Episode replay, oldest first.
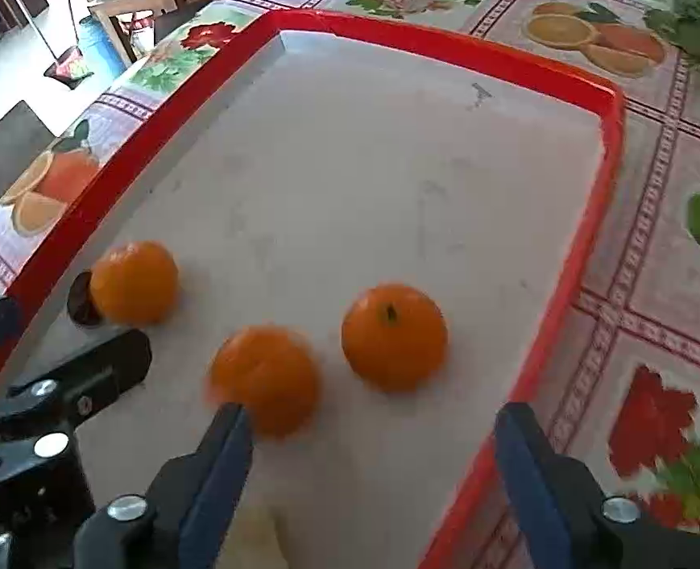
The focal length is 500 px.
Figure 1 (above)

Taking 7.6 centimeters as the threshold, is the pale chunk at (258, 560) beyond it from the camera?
yes
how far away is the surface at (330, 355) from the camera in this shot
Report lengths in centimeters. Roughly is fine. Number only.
18
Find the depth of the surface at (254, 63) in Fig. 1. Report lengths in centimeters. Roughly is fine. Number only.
26
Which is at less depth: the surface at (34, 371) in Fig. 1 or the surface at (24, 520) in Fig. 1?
surface at (24, 520) in Fig. 1
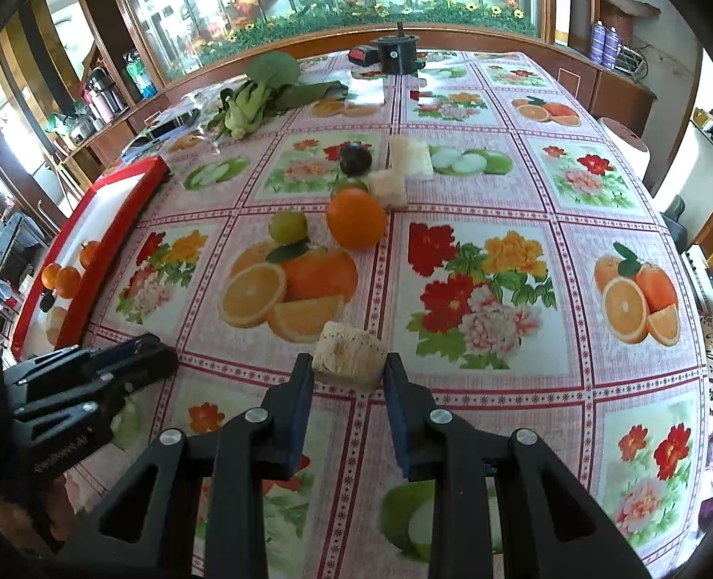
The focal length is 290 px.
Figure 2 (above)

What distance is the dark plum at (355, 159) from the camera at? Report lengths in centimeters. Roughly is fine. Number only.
20
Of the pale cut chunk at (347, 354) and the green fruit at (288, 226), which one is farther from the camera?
green fruit
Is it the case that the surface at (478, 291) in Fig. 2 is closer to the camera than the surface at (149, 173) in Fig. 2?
yes
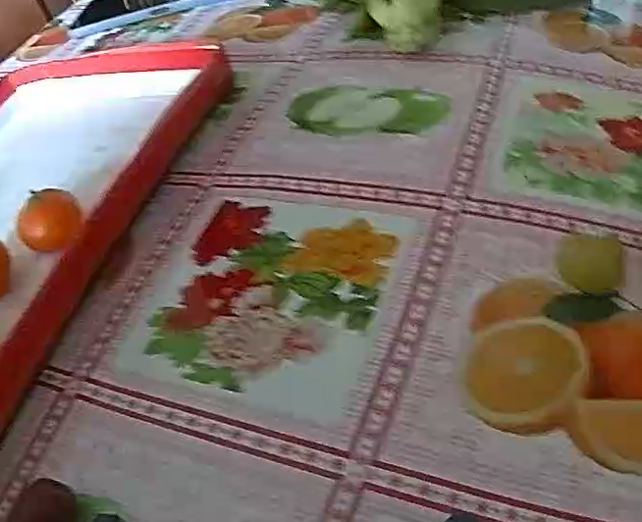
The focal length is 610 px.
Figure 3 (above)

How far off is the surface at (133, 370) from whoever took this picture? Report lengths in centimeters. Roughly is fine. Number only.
22
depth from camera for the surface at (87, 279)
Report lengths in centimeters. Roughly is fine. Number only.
25
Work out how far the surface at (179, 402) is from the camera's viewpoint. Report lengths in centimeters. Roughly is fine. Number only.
21
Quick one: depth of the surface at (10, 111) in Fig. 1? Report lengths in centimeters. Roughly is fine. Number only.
90
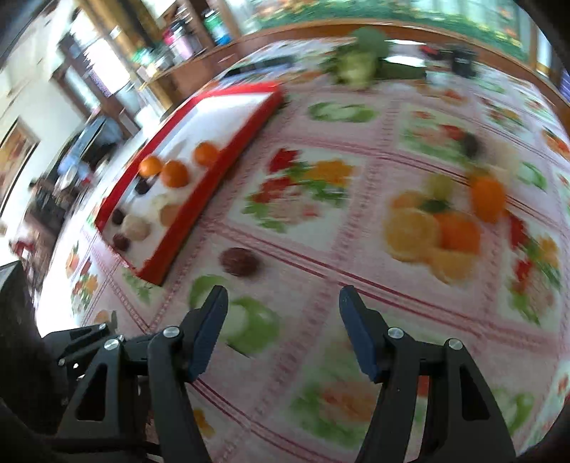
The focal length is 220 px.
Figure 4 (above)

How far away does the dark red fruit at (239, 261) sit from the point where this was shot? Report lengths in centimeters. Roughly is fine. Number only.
16
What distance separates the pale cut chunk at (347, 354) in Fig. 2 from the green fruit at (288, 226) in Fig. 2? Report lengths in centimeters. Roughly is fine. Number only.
10
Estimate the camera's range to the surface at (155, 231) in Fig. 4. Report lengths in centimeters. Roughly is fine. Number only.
22
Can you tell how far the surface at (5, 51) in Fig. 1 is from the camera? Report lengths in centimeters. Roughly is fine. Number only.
241
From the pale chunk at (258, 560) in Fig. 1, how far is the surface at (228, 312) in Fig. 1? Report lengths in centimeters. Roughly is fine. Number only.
9
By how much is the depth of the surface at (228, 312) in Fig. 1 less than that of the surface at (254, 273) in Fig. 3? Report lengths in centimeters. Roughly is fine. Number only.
5
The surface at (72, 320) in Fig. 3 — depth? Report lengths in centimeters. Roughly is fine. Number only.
25
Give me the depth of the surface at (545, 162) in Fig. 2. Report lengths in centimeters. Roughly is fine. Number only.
20
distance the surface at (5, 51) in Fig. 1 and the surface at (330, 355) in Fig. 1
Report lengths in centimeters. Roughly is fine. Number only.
355
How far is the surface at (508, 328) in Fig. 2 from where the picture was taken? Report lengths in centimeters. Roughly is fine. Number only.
14
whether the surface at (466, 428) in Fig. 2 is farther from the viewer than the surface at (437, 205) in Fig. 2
no
